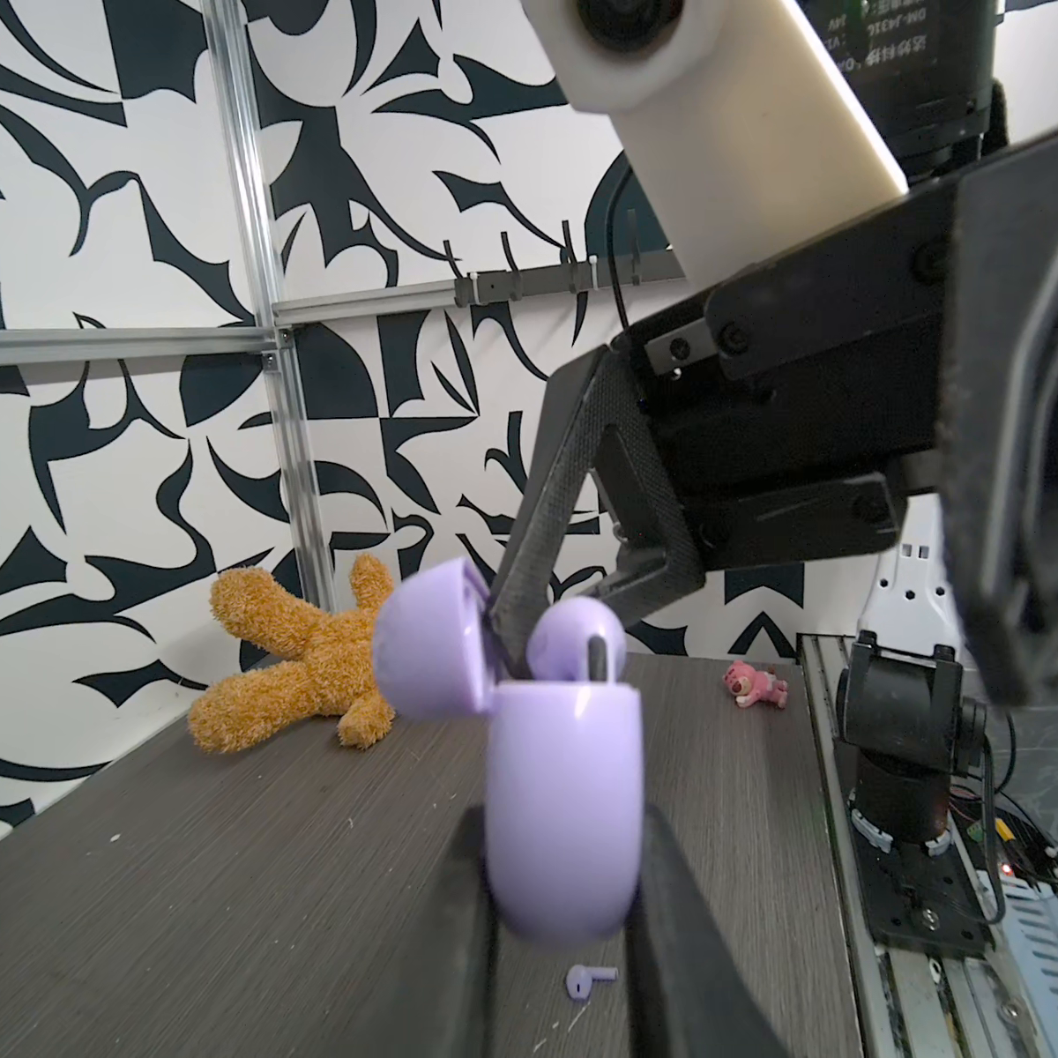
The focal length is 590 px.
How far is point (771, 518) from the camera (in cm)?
15.0
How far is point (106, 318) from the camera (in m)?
0.66
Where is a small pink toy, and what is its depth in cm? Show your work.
Location: (756, 685)
Edges: (724, 680), (786, 695)
Size in the image = sqrt((786 - 724)^2 + (695 - 680)^2) = 64 px
Real size ≈ 6.5 cm
Depth = focal length * real size / size in the image = 590 * 6.5 / 64 = 59.9 cm
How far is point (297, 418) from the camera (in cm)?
91.1
